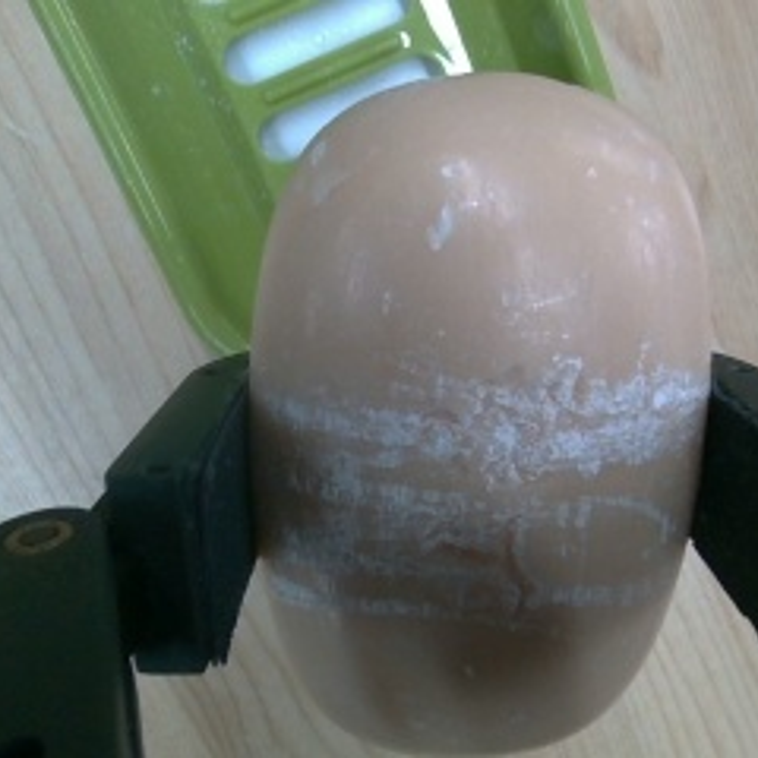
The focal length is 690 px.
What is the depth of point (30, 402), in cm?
16.4
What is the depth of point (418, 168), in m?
0.063
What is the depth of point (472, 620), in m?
0.071
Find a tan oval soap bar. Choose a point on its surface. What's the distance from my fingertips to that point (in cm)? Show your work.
Where the fingertips would meet: at (485, 431), depth: about 11.2 cm
Tan oval soap bar: at (481, 342), depth: about 6.2 cm
Ahead = object depth - fingertip depth = 6.2 - 11.2 = -5.0 cm
Right of the fingertips: about -0.4 cm
Down from the fingertips: about -1.2 cm
Total distance = sqrt(ahead^2 + right^2 + down^2) = sqrt((-5.0)^2 + (-0.4)^2 + (-1.2)^2) = 5.2 cm
